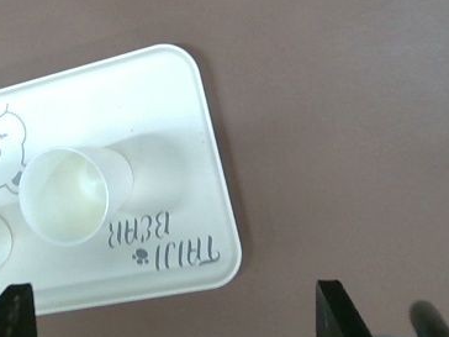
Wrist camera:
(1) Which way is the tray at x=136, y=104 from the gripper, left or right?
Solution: left
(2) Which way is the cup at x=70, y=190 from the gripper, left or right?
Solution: left
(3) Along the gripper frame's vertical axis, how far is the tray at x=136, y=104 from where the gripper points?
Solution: 0.038 metres up
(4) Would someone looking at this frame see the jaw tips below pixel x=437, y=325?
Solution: no
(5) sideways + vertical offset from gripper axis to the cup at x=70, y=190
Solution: 0.113 metres left, 0.043 metres down
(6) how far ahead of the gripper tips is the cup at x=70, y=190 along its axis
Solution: 0.279 metres
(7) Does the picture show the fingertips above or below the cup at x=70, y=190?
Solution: below
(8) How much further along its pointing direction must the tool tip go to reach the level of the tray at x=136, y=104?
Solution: 0.283 metres
